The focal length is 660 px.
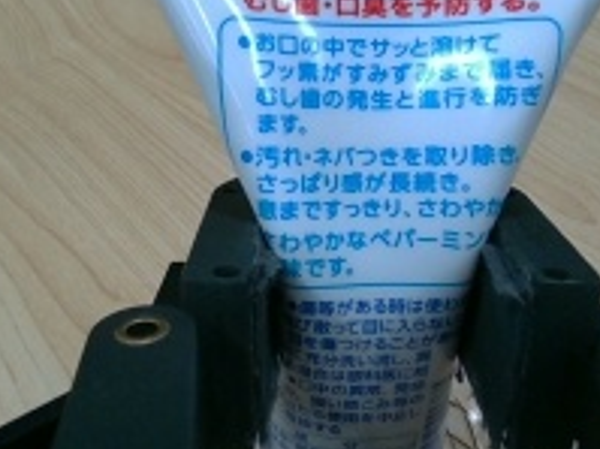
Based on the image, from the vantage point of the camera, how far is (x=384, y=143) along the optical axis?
0.254 ft

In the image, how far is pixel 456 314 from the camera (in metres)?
0.09

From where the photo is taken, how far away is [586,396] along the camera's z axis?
2.96 inches

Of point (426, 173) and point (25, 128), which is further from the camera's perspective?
point (25, 128)

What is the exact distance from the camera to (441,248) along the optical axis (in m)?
0.08

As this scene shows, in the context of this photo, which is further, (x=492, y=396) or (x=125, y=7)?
(x=125, y=7)

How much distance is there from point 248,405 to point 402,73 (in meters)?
0.04

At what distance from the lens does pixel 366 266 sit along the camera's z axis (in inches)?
3.24

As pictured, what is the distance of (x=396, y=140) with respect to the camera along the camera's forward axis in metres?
0.08

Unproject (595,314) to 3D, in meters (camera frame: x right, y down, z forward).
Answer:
(0.034, 0.010, 0.074)

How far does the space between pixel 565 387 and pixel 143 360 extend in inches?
1.90

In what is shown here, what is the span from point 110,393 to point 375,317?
0.04m

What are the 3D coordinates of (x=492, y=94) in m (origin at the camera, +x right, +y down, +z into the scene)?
(0.022, -0.015, 0.075)

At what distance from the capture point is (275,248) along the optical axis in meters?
0.08

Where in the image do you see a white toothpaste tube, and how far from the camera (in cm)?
[381, 146], 7.8 cm

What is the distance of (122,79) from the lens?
30.3cm

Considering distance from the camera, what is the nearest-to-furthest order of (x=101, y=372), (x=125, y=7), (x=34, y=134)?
1. (x=101, y=372)
2. (x=34, y=134)
3. (x=125, y=7)

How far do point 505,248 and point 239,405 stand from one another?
3.9cm
